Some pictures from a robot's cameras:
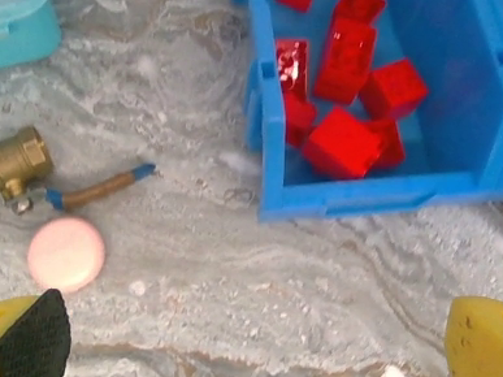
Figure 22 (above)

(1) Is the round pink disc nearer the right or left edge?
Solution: left
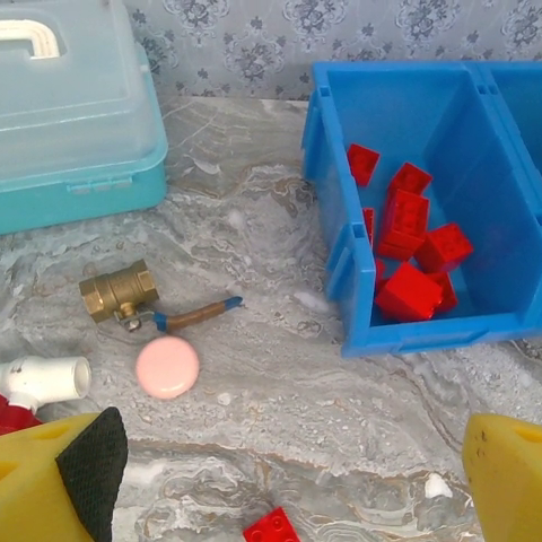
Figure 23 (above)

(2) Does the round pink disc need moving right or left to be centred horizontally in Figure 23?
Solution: right
